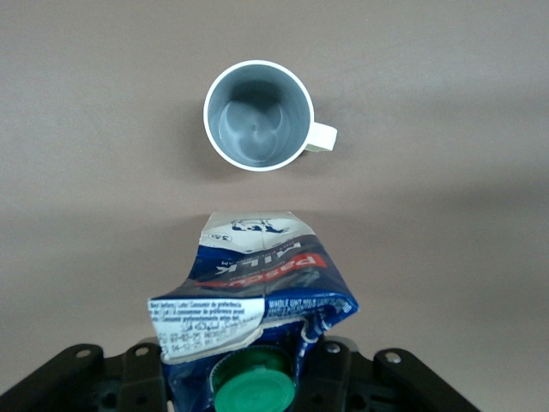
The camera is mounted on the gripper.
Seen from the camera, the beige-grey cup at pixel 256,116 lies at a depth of 33.6 centimeters.
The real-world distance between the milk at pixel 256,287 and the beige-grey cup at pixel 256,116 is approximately 25.1 centimeters.
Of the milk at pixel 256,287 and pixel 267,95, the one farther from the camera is pixel 267,95.
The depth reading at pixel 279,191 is 35.2 centimeters.
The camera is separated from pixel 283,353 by 11.5 centimeters.
